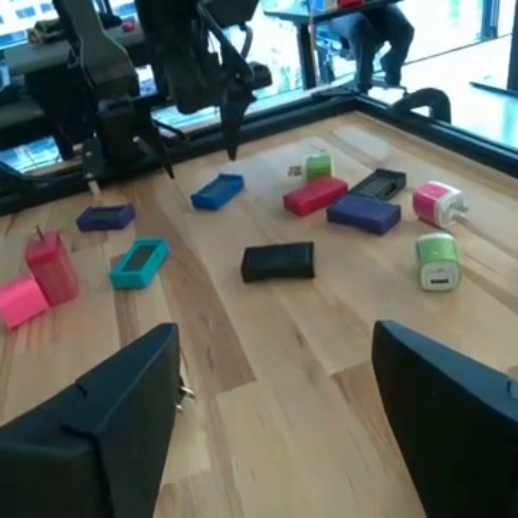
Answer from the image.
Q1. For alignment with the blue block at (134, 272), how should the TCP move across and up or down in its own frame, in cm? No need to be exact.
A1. 11 to the left, 11 down

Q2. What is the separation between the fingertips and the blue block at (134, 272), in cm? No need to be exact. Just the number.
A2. 34

